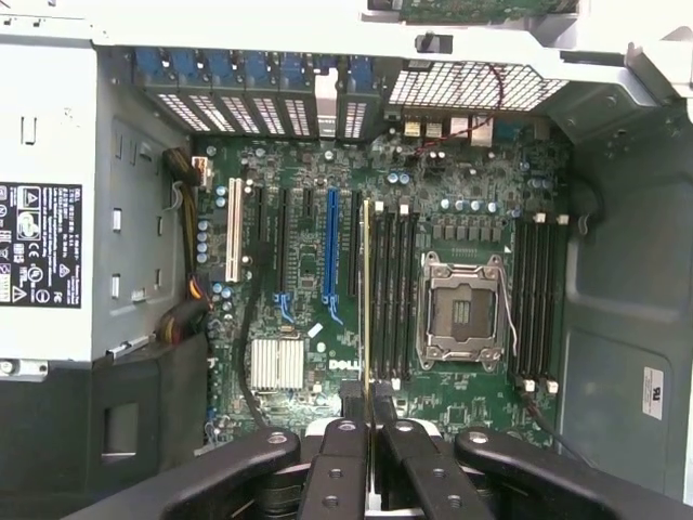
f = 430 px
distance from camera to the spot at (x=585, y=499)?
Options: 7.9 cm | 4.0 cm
7.9 cm
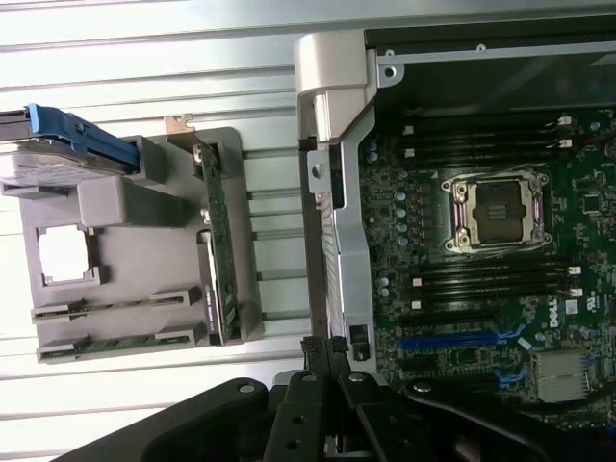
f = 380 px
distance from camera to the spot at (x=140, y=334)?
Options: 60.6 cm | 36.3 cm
36.3 cm
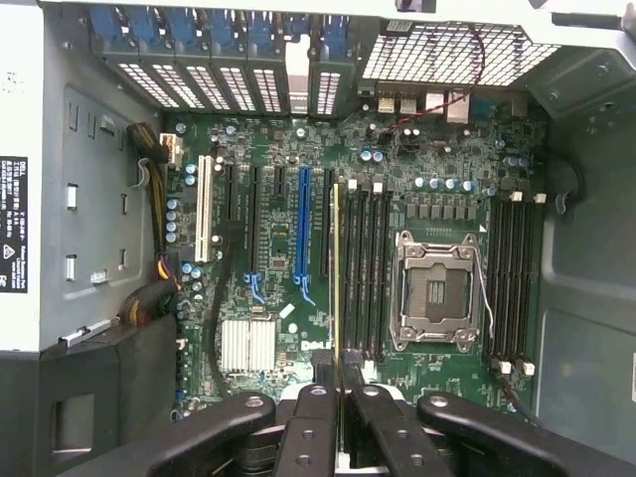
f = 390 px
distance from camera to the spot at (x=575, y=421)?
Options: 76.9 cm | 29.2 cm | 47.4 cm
29.2 cm
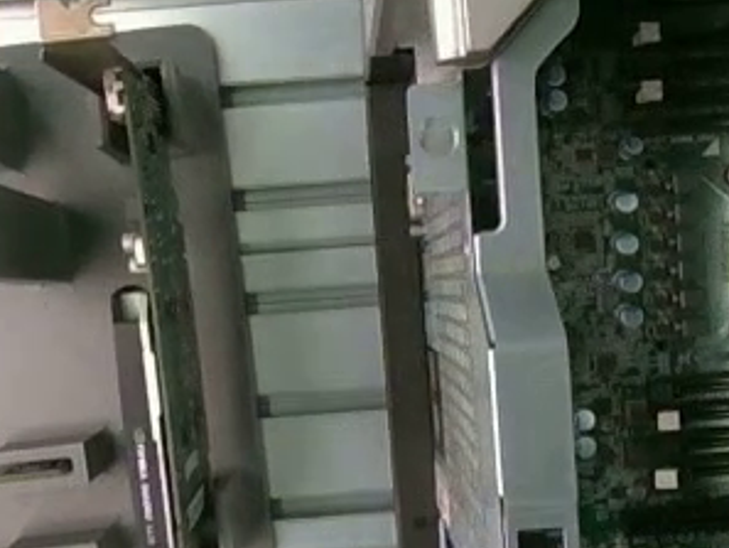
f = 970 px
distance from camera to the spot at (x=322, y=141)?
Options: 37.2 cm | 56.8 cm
37.2 cm
